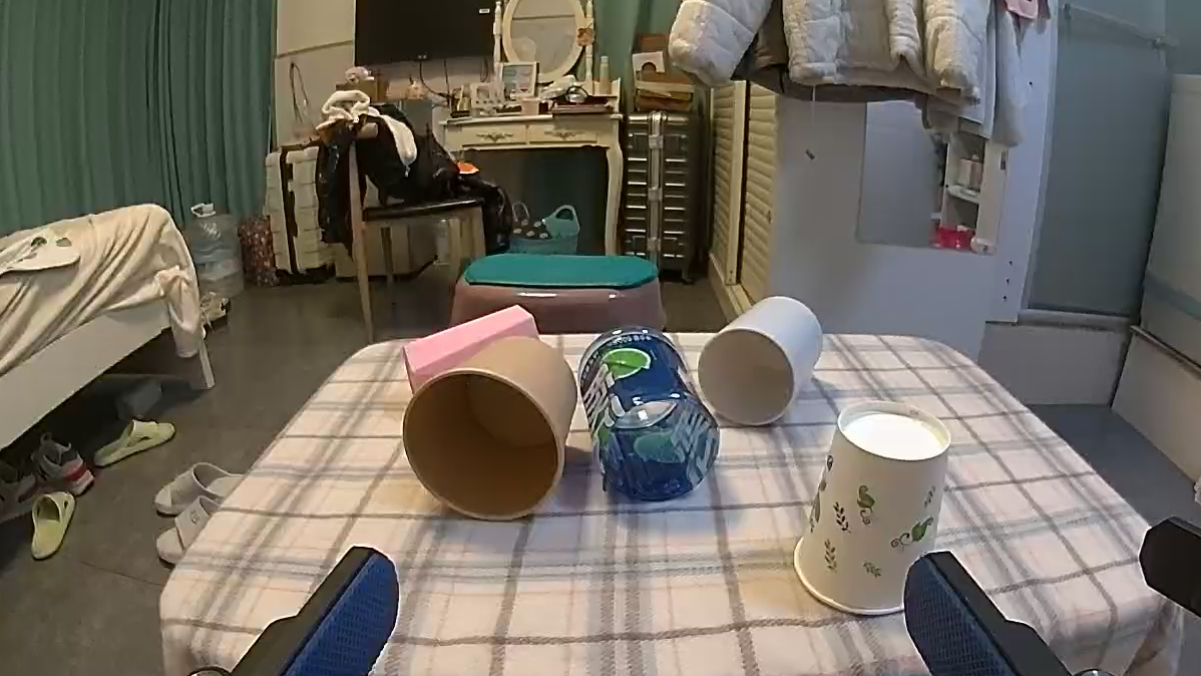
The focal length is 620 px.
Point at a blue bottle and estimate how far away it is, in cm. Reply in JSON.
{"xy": [649, 430], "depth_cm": 32.6}
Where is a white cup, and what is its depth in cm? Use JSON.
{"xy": [759, 360], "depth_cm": 41.1}
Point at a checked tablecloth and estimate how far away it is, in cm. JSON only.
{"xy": [624, 636], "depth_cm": 25.3}
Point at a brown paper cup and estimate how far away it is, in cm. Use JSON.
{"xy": [488, 430], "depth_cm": 38.8}
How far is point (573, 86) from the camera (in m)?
2.360
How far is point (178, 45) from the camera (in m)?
2.420
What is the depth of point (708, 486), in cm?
36.3
